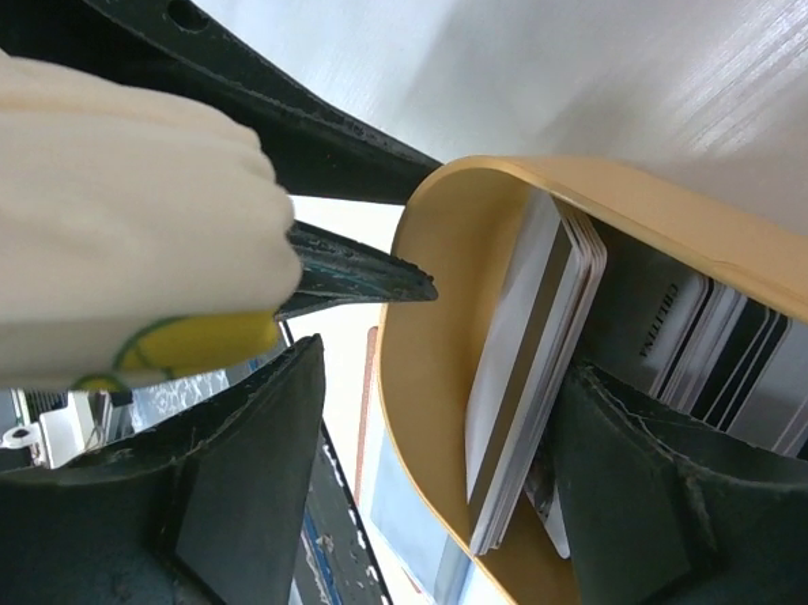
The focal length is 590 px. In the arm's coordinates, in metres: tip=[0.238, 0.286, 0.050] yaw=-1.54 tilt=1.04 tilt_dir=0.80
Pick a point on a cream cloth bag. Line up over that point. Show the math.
Cream cloth bag: pixel (82, 264)
Where the gripper would land: (547, 314)
Offset right in the image ≈ 0.030 m (measured in the arm's xy plane; from this camera angle, the point appears left of the landing spot)
Offset up in the image ≈ 0.036 m
Image right, in the arm's axes = (cos(yaw), sin(yaw)) = (cos(-1.54), sin(-1.54)) = (0.031, -1.000)
Image up, in the arm's axes = (-sin(yaw), cos(yaw)) = (1.000, 0.031)
Move = offset right × image right + offset up × image up = 0.030 × (0.031, -1.000) + 0.036 × (1.000, 0.031) = (0.037, -0.029) m
New position = tip + move = (0.238, 0.286) + (0.037, -0.029) = (0.275, 0.257) m
Distance to move = √(0.037² + (-0.029)²) = 0.047 m
Lined up already (within 0.02 m)? 0.047 ≥ 0.02, so no
